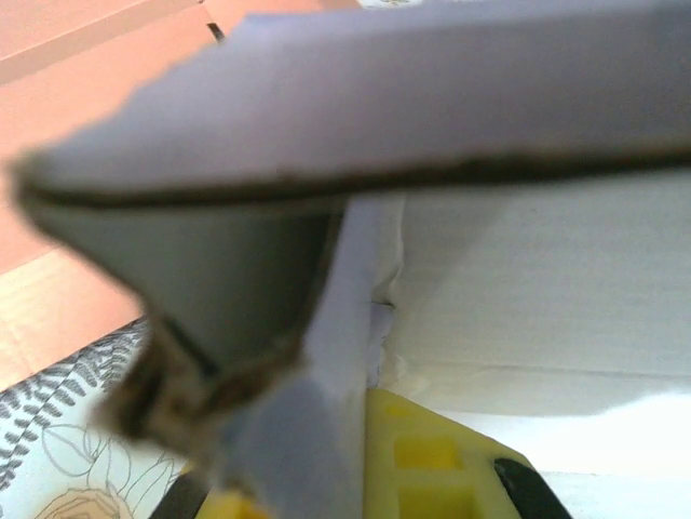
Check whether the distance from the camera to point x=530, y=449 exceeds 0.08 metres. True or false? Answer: True.
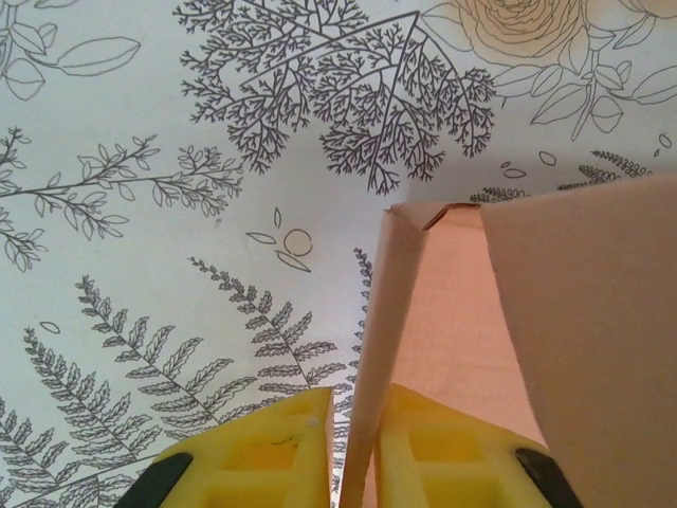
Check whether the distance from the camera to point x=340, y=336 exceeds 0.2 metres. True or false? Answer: False.
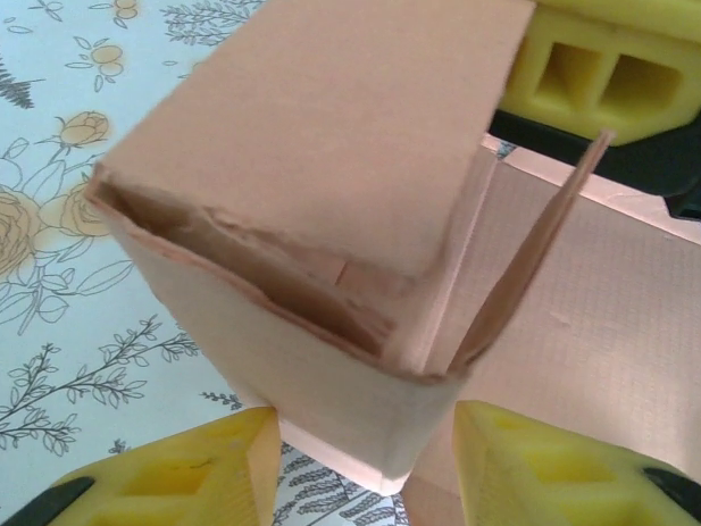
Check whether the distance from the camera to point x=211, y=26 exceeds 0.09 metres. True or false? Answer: True.
